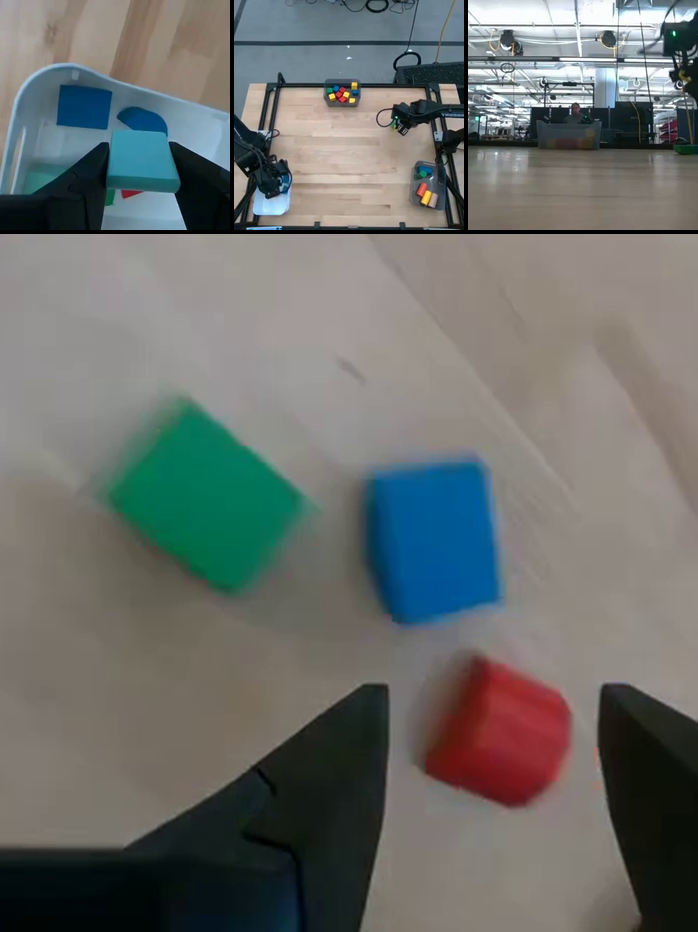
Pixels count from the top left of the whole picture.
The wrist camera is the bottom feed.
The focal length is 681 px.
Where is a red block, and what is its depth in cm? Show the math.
Pixel: (502, 732)
Edges: (445, 711), (563, 761)
Apparent size = √((563 − 445)² + (761 − 711)²) = 128 px
Real size ≈ 3.6 cm
Depth = focal length × real size / apparent size = 681 × 3.6 / 128 = 19.2 cm
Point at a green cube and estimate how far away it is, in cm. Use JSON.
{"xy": [204, 495], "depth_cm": 15.4}
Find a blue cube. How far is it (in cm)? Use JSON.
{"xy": [435, 538], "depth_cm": 17.2}
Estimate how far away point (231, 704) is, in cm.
18.1
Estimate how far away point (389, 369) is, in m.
0.18
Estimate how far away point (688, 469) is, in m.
0.22
